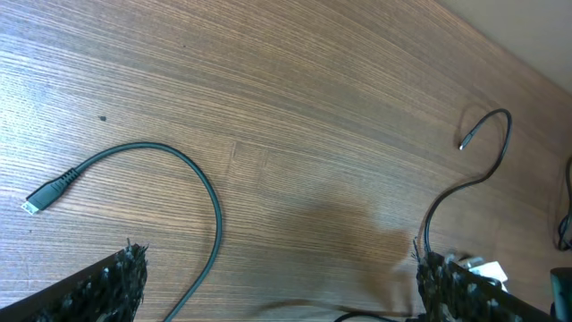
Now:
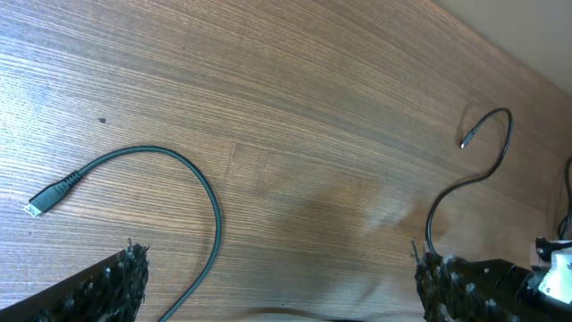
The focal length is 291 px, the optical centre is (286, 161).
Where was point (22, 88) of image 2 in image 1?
[23, 86]
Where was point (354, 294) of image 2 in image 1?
[355, 293]
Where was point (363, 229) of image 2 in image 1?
[364, 228]
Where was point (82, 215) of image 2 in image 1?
[83, 213]
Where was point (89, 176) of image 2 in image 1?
[88, 174]
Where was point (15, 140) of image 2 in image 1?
[16, 138]
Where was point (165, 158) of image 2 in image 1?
[166, 157]
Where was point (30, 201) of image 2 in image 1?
[28, 199]
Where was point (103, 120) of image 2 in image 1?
[103, 118]
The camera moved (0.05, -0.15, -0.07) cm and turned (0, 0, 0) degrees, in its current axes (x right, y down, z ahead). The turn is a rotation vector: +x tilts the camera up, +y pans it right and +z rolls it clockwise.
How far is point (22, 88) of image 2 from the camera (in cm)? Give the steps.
Match in image 1: (23, 86)
Lens distortion: small
Corrected for the turn = (23, 86) rotated by (0, 0, 0) degrees = (23, 86)
Disparity in y = 86 - 88 = -2 px, too small to triangulate
Depth ≈ 23.0 cm
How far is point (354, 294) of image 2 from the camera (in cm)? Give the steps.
Match in image 1: (355, 293)
Lens distortion: small
Corrected for the turn = (355, 293) rotated by (0, 0, 0) degrees = (355, 293)
Disparity in x = 355 - 354 = 1 px, too small to triangulate
Depth ≈ 36.9 cm
